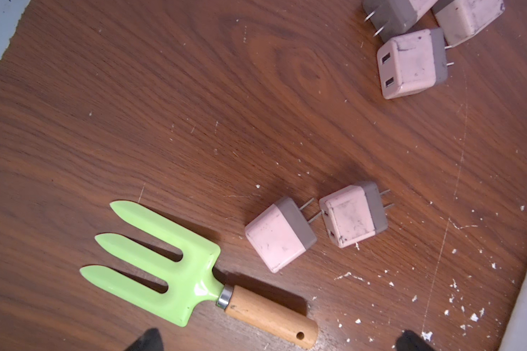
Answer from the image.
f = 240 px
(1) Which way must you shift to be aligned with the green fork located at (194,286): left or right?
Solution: Left.
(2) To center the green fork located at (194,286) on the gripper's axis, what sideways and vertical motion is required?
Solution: 0.06 meters left; 0.06 meters down.
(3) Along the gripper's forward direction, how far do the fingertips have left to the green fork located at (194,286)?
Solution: 0.08 meters.
